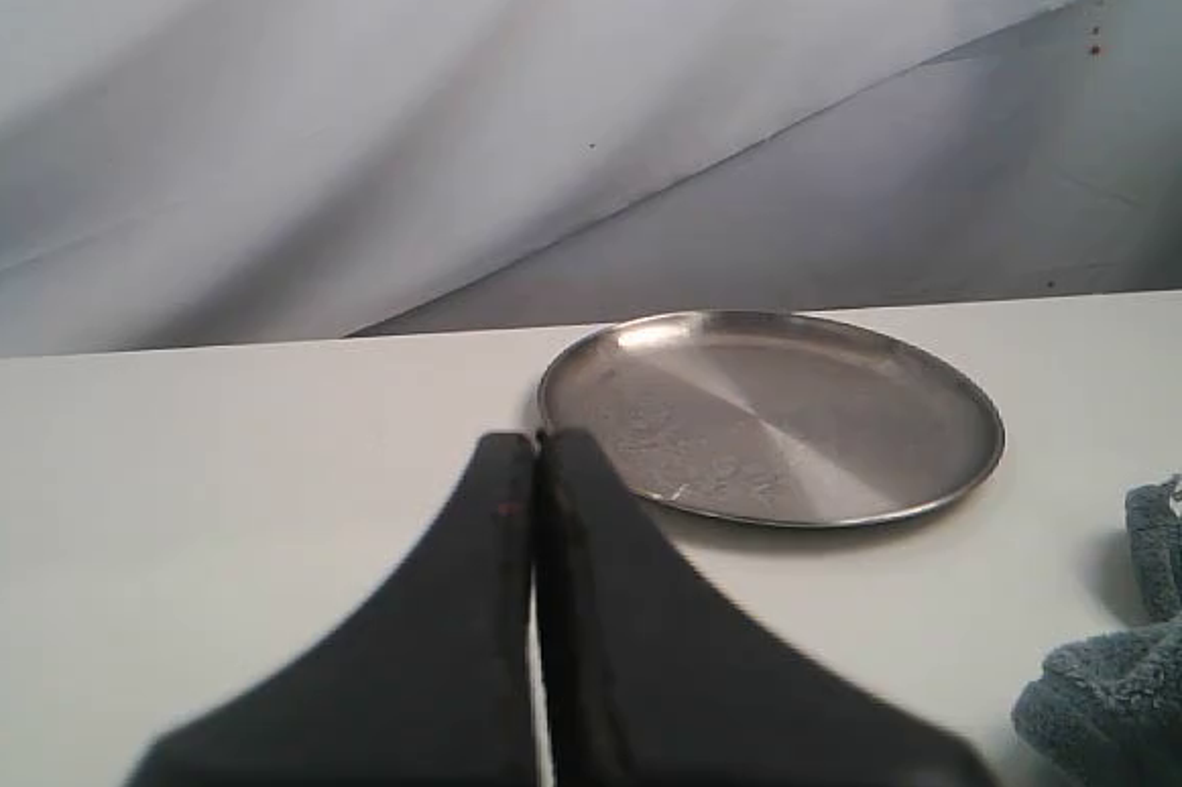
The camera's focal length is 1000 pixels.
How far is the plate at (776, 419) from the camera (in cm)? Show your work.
Physical size: about 19.2 cm
Edges: (537, 402), (1005, 438)
Size in pixels = sqrt((1005 - 537)^2 + (438 - 402)^2) = 469 px
Distance from the camera = focal length * physical size / size in pixels = 1000 * 19.2 / 469 = 40.9 cm
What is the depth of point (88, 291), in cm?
68.4
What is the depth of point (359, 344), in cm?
54.9
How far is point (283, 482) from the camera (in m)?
0.418
